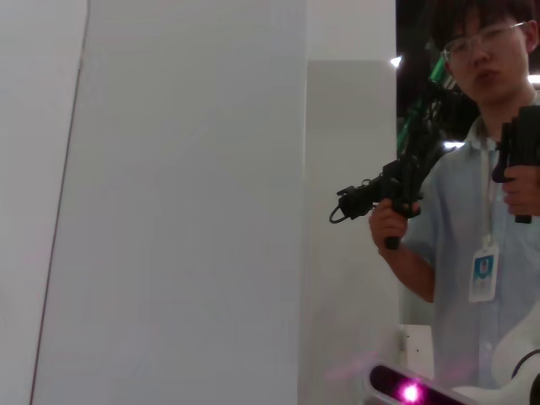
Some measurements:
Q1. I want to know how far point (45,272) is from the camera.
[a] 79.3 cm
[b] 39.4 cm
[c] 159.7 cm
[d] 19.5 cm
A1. a

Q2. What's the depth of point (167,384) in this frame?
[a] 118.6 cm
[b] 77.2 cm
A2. b

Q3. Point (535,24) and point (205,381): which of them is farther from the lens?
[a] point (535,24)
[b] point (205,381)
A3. a

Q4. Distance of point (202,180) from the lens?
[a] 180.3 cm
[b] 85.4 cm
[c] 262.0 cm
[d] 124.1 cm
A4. b

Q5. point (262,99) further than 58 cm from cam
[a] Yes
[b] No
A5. a

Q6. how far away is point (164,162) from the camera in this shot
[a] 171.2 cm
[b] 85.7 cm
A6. b

